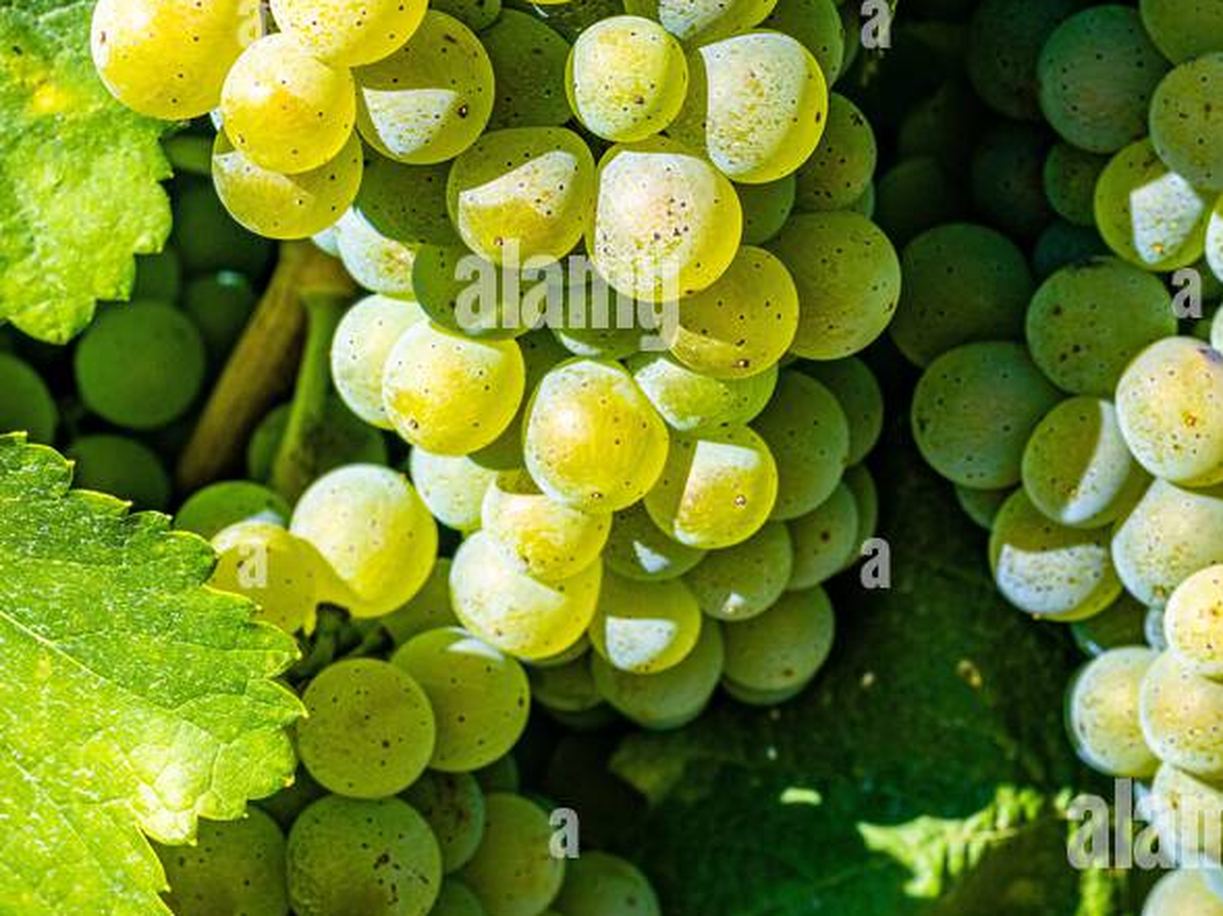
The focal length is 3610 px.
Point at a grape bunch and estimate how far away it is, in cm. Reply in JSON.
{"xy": [567, 50], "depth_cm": 31.0}
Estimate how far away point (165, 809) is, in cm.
31.1
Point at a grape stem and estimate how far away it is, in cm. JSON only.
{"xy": [260, 362], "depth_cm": 35.6}
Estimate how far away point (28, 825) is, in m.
0.32
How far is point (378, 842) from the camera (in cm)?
33.1
